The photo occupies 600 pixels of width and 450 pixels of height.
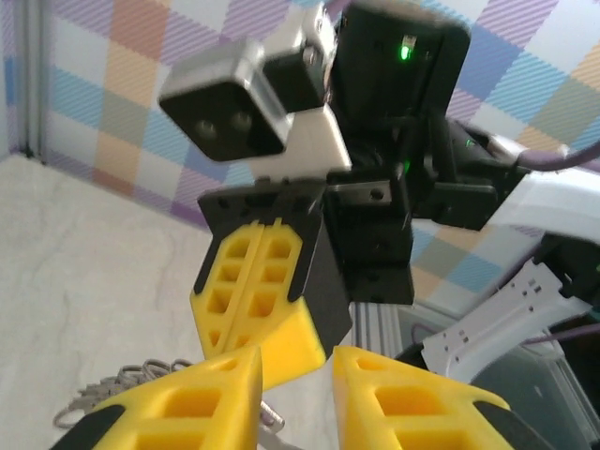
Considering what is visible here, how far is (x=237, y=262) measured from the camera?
5.87 inches

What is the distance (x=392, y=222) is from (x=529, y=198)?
16.6 cm

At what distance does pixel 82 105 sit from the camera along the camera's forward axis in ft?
2.268

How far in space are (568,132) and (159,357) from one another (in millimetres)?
748

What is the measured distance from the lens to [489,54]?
1.868 feet

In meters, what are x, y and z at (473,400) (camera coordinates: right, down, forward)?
(0.031, 0.031, 0.064)

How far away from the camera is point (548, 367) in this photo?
0.856 metres

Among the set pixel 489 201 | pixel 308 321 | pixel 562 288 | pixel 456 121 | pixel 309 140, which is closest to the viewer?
pixel 308 321

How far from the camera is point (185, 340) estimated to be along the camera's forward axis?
1.773ft

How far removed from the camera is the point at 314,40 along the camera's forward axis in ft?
0.449

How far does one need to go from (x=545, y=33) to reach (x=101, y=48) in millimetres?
712

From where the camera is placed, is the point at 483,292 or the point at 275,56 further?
the point at 483,292

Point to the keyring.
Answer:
[103,398]

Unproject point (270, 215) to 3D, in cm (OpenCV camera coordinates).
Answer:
(-1.0, -0.5, 15.9)

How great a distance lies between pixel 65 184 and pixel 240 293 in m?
0.680

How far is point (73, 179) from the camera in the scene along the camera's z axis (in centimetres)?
69.4

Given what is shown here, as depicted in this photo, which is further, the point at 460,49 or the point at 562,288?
the point at 562,288

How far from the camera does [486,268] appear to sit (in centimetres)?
78.9
